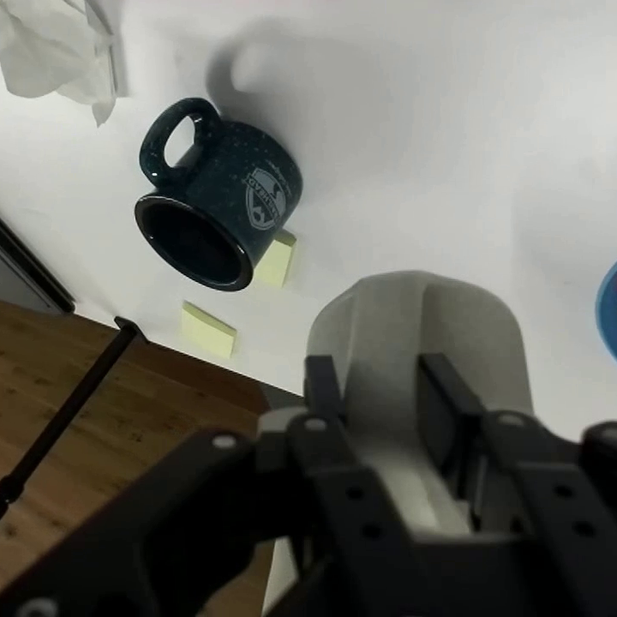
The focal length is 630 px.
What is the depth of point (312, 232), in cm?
55.1
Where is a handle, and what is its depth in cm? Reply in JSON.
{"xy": [192, 108], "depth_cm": 45.2}
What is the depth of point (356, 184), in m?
0.47
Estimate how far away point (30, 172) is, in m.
0.73
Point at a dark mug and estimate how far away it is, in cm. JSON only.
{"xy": [212, 217], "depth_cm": 43.8}
